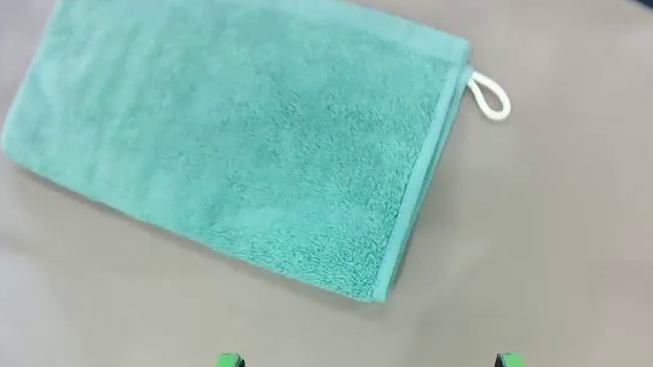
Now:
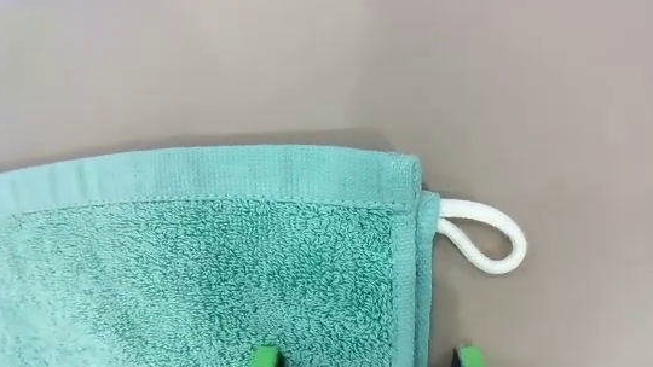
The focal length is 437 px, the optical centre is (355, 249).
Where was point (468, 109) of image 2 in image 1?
[498, 38]
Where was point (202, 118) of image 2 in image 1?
out of view
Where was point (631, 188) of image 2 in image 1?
[575, 106]
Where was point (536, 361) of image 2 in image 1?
[502, 185]
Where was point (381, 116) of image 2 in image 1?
[457, 27]
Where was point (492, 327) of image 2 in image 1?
[481, 151]
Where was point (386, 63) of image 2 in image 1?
[467, 7]
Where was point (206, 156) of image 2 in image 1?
[367, 12]
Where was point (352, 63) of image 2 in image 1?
[452, 1]
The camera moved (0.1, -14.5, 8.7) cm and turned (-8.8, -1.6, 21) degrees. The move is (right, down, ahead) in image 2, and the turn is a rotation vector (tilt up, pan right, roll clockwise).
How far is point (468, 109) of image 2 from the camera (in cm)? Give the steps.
Match in image 1: (498, 38)
Lens distortion: too large to triangulate
Estimated depth ≈ 12.4 cm
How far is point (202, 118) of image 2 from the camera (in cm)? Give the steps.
Match in image 1: out of view, so can't triangulate
Estimated depth ≈ 13.0 cm
